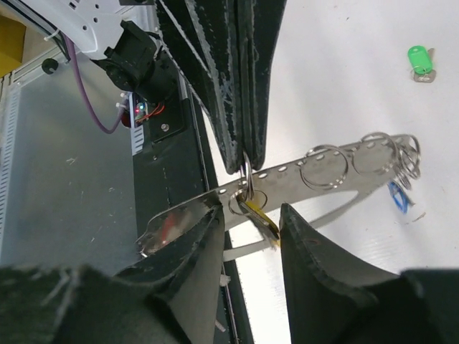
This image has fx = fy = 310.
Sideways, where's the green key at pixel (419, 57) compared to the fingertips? Right 8.6 inches
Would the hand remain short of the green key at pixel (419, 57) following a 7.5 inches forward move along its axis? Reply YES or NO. YES
